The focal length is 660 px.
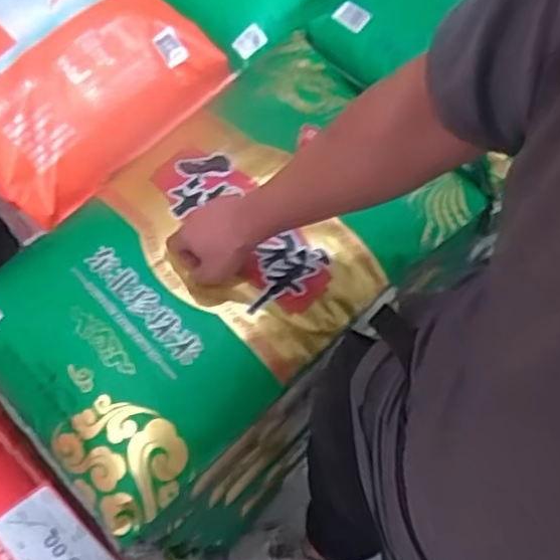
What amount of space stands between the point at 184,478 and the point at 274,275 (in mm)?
258

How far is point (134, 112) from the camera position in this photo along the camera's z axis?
2.864 feet

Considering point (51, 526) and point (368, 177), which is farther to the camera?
point (51, 526)

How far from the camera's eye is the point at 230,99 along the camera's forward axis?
2.960 feet

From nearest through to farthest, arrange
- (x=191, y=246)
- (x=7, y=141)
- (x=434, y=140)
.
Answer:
(x=434, y=140) → (x=191, y=246) → (x=7, y=141)

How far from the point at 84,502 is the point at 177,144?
1.516 feet

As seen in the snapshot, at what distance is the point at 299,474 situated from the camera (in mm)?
1397

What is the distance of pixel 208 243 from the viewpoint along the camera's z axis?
0.684 meters

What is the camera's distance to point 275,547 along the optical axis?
4.344ft

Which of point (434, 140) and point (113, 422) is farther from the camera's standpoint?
point (113, 422)

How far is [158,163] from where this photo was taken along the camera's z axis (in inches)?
33.75

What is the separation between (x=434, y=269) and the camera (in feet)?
3.268

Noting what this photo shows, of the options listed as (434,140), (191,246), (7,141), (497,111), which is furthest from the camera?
(7,141)

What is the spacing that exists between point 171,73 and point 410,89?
499 mm

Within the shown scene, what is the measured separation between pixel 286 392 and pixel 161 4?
54.9cm

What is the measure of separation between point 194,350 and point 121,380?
0.091 meters

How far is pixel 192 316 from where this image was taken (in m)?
0.772

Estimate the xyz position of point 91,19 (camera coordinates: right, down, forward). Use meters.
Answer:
(-0.246, -0.338, 0.855)

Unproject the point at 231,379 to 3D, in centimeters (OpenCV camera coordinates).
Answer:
(-5.8, 11.7, 77.1)

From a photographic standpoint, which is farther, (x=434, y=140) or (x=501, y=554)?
(x=434, y=140)

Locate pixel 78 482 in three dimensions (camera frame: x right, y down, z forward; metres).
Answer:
(-0.233, 0.234, 0.742)

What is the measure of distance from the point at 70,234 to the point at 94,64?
0.226 m

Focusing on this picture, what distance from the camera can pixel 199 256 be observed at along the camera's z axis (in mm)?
717
